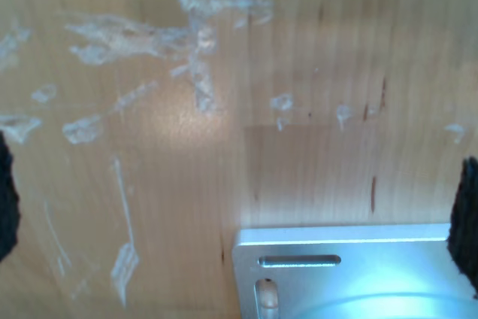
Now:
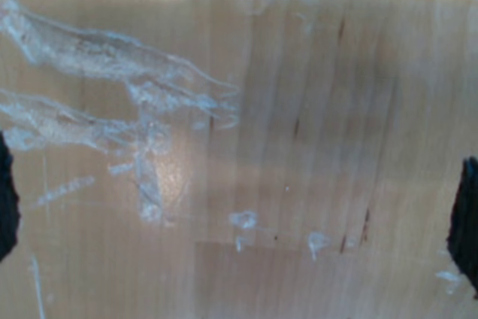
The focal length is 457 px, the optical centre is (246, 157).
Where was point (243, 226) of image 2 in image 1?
[282, 107]
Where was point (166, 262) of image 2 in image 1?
[222, 147]
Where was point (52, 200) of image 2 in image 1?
[125, 105]
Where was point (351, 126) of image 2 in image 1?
[365, 7]
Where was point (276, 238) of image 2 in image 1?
[310, 114]
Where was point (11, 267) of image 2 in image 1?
[96, 167]
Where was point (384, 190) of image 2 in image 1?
[396, 60]
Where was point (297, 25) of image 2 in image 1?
out of view
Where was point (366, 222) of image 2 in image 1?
[383, 90]
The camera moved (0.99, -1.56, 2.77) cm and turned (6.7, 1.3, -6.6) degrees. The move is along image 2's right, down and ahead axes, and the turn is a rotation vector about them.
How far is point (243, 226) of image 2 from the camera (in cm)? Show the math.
Match in image 1: (282, 107)
Lens distortion: small
Without the rotation = (282, 107) rotated by (-6.7, -1.3, 6.6) degrees = (274, 164)
Disparity in y = 164 - 226 = -62 px
Pixels from centre = 164 - 157 = 7 px
Depth = (focal length * move down - pixels from centre * move ahead) / disparity = (457 * (-1.56) - 7 * 2.77) / (-62) = (-712.92 - 19.39) / (-62) = -732.31 / (-62) = 11.8 cm
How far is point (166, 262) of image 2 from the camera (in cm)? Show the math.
Match in image 1: (222, 147)
Lens distortion: small
Without the rotation = (222, 147) rotated by (-6.7, -1.3, 6.6) degrees = (210, 197)
Disparity in y = 197 - 262 = -65 px
Pixels from centre = 197 - 157 = 40 px
Depth = (focal length * move down - pixels from centre * move ahead) / disparity = (457 * (-1.56) - 40 * 2.77) / (-65) = (-712.92 - 110.8) / (-65) = -823.72 / (-65) = 12.7 cm
